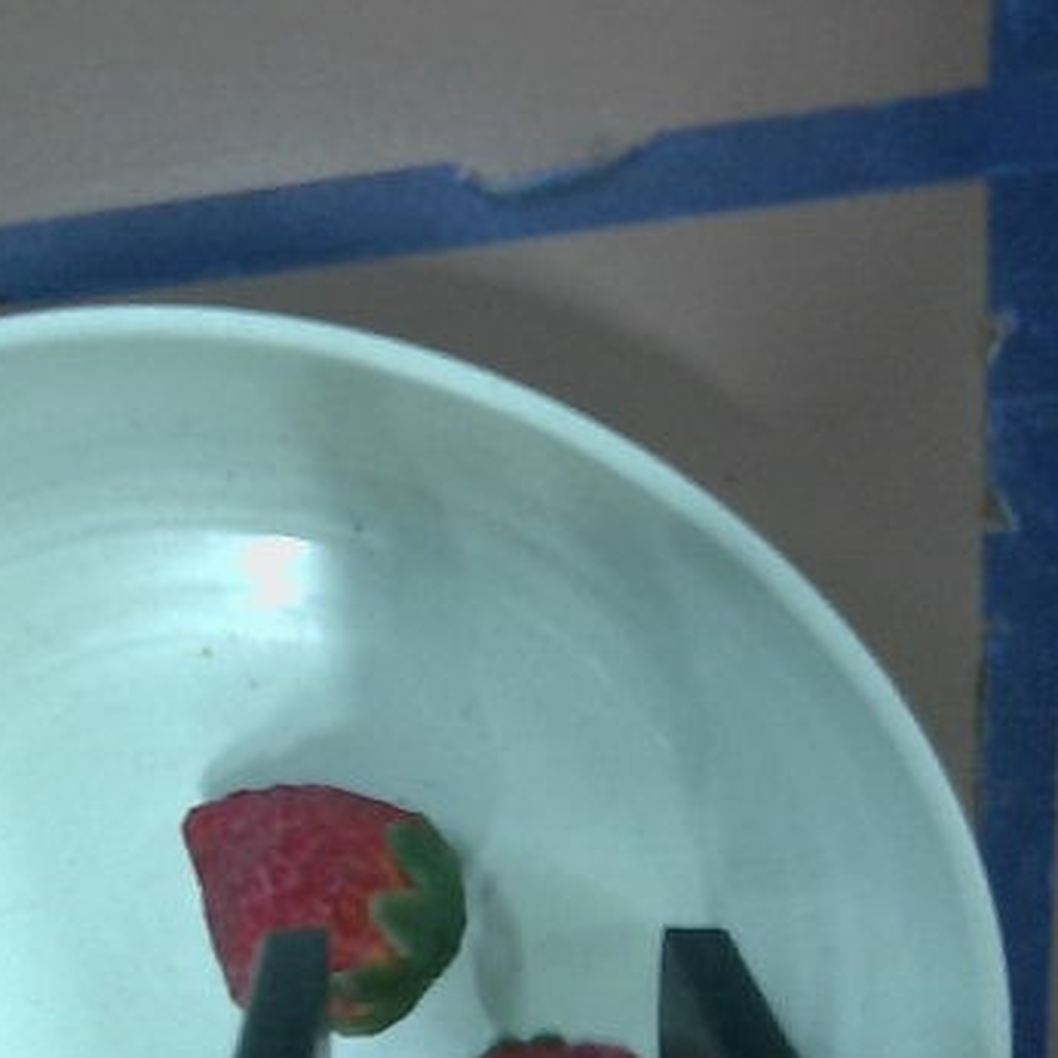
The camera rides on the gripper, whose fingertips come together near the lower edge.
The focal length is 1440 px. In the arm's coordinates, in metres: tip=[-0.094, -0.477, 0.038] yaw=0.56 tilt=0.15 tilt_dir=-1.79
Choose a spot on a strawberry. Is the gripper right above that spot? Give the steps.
Strawberry: pixel (329, 860)
Spot straight below the gripper: (516, 889)
Error right in the image ~ -0.021 m
Error up in the image ~ 0.013 m
Image right, in the arm's axes = (cos(yaw), sin(yaw)) = (cos(0.56), sin(0.56)) = (0.847, 0.531)
Image up, in the arm's axes = (-sin(yaw), cos(yaw)) = (-0.531, 0.847)
Move = error right * image right + error up * image up = -0.021 * (0.847, 0.531) + 0.013 * (-0.531, 0.847) = (-0.025, 0.000) m
Goal = tip + move = (-0.094, -0.477) + (-0.025, 0.000) = (-0.119, -0.477) m
Length of the move = sqrt((-0.025)**2 + 0.000**2) = 0.025 m
Lined up (within 0.02 m)? 0.025 >= 0.02, so no
